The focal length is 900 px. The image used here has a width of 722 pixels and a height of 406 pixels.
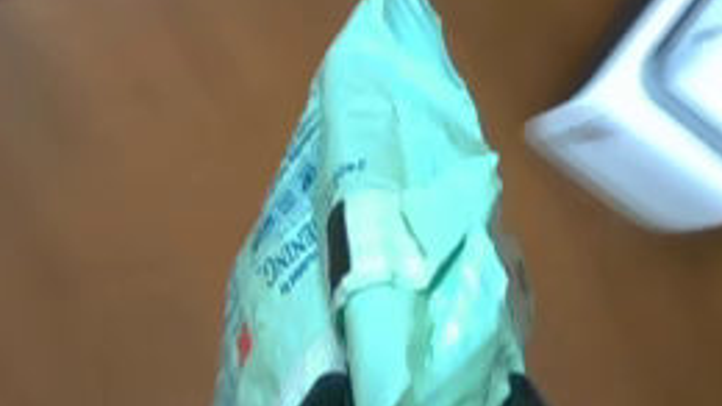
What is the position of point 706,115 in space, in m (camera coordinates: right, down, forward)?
(0.136, -0.034, 0.343)

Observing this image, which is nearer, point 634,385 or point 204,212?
point 204,212

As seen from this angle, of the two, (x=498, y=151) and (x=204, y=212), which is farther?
(x=498, y=151)

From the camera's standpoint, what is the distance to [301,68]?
371 millimetres

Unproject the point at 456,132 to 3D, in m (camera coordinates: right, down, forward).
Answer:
(0.011, -0.008, 0.104)

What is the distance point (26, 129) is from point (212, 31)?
79mm

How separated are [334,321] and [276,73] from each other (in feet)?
0.938

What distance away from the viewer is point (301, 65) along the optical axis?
0.371m

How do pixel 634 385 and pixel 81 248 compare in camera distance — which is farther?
pixel 634 385

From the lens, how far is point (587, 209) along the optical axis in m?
0.406

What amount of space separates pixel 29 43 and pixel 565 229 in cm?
23.6

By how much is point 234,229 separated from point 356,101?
26.6 cm

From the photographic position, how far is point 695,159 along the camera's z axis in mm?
346

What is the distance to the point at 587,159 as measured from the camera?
0.380 meters

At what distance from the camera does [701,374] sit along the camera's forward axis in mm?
424

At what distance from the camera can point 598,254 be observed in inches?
16.09

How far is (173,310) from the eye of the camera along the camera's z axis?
1.188 ft

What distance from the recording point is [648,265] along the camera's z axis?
415 mm

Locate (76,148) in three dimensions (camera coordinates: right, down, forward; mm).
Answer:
(-107, -21, 350)

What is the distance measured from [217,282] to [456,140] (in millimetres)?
273

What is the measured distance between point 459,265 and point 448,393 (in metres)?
0.013
